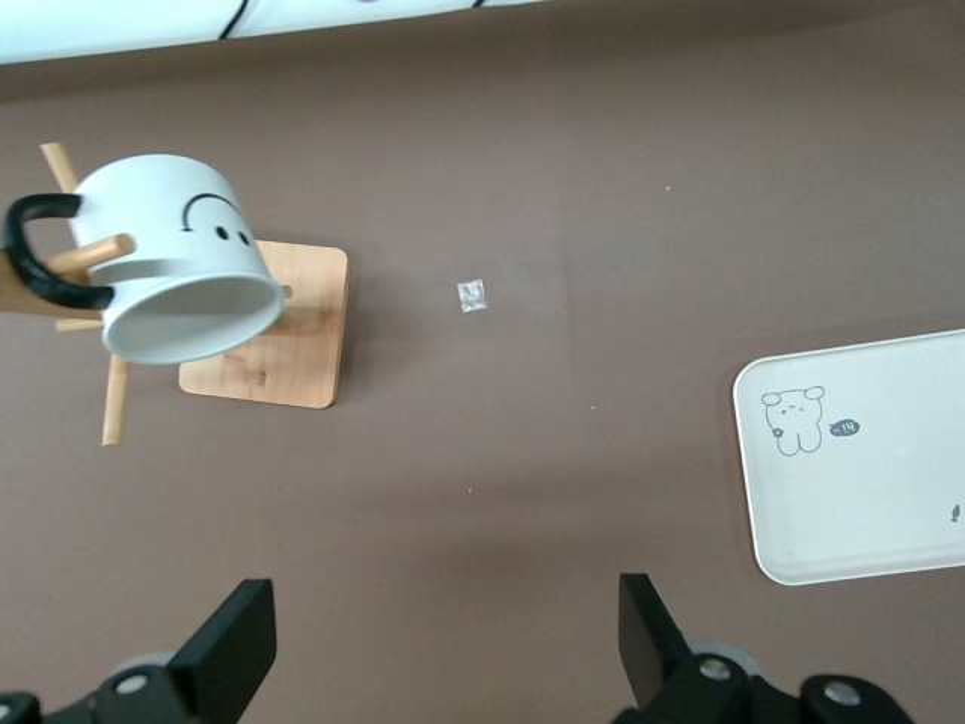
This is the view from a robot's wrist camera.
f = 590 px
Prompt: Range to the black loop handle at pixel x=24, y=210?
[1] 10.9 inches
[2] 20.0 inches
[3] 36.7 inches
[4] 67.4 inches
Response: 1

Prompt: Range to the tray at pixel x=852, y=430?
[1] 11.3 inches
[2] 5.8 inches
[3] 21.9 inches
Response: 3

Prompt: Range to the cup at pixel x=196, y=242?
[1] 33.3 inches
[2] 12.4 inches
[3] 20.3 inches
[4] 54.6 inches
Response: 2

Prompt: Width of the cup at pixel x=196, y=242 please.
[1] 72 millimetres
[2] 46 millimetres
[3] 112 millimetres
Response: 3

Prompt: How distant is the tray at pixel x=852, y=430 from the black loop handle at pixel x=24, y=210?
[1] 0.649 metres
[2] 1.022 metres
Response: 1

